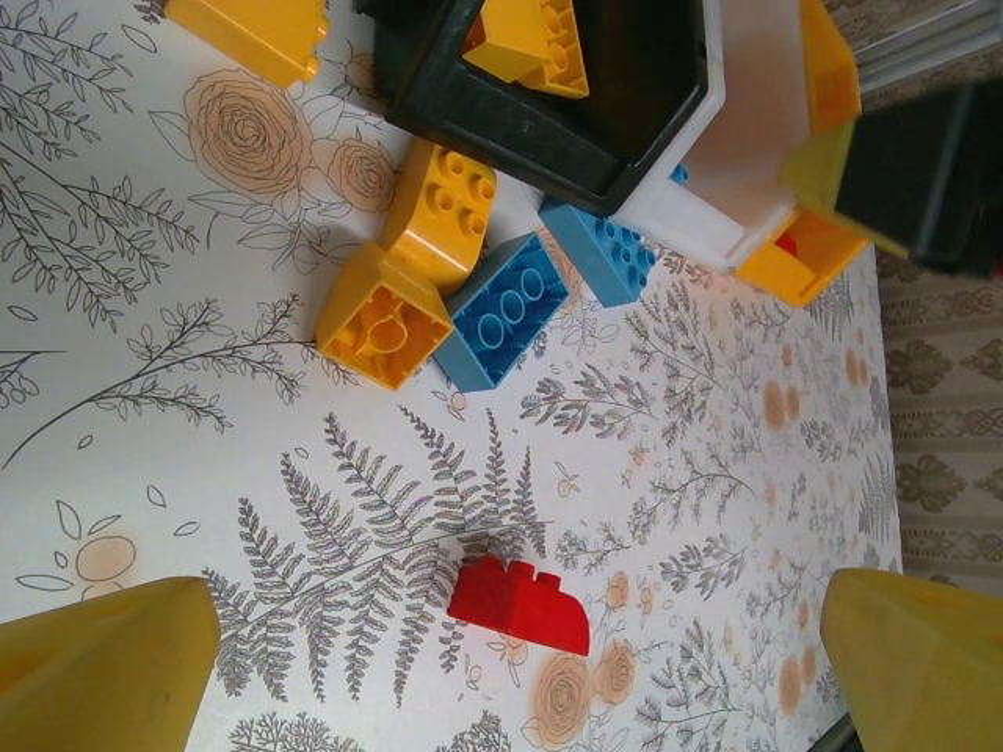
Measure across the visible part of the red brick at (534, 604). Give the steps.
Actual size ≈ 5.3 cm
Edge pixels: (456, 580), (588, 621)
Apparent size = √((588 - 456)² + (621 - 580)²) = 138 px
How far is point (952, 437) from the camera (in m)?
0.705
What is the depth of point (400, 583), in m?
0.213
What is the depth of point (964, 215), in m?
0.216
